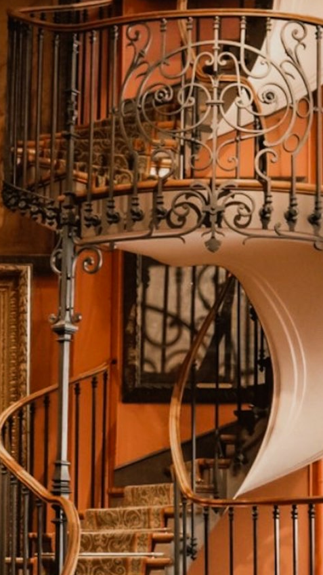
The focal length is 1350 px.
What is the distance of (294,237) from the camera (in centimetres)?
592

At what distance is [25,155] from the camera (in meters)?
6.45

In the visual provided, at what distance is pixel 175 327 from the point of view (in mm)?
8077

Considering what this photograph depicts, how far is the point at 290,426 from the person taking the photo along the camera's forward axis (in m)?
7.15

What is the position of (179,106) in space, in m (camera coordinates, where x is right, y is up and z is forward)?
(0.08, 0.81, 6.11)

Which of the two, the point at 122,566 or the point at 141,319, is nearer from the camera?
the point at 122,566

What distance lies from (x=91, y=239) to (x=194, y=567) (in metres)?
2.62

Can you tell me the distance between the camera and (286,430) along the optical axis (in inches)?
282

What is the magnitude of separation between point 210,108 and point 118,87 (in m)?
1.48

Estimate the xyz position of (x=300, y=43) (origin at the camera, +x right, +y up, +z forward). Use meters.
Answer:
(0.62, 1.09, 6.10)

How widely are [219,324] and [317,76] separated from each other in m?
2.22

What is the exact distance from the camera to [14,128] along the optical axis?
6.97 metres

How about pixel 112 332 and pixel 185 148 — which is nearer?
pixel 185 148

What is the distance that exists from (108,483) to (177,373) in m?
0.77

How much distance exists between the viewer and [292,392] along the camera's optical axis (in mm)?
7087

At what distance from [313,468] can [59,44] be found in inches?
111

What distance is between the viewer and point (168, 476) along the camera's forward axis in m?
7.67

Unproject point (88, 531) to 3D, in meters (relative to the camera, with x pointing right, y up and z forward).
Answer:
(-0.38, -1.25, 6.86)

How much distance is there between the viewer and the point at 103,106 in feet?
28.0

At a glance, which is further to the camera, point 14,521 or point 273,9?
point 273,9

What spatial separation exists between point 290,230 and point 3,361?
2581 mm
